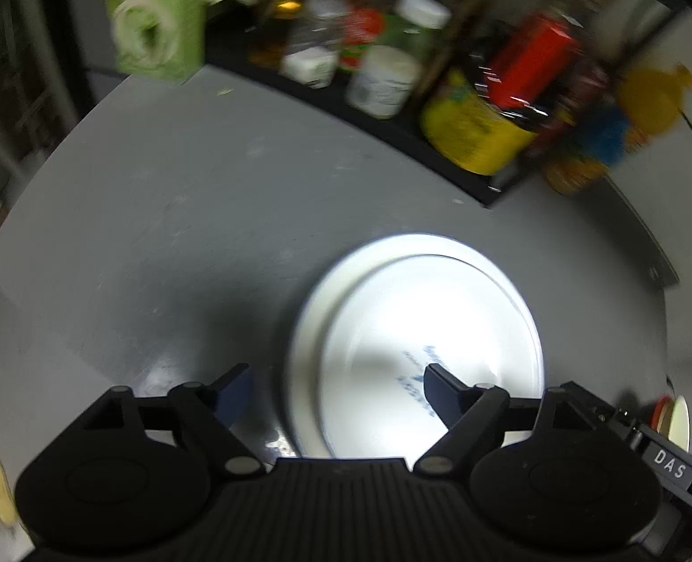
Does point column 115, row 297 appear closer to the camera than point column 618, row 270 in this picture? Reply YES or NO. YES
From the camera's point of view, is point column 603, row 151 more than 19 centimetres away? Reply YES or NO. YES
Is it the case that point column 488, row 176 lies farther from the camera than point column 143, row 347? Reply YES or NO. YES
